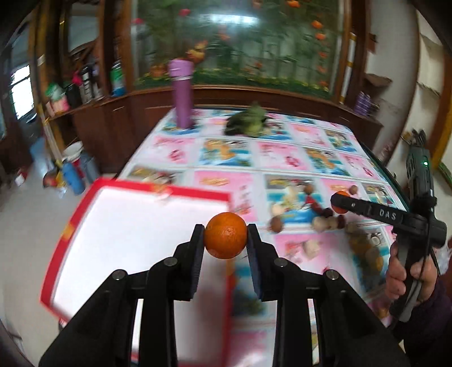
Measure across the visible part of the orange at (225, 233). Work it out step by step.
True size ≈ 3.3 cm
Opposite edges: (225, 212), (225, 259)
Size in pixels = 259 - 212 = 47 px
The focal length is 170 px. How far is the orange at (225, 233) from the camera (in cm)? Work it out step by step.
Distance = focal length · true size / size in pixels = 170 · 3.3 / 47 = 11.9 cm
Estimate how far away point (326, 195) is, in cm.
31.8
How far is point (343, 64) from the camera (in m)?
0.922
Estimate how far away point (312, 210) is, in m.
0.289
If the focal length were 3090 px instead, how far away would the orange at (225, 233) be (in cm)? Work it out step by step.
Distance = focal length · true size / size in pixels = 3090 · 3.3 / 47 = 217.0 cm
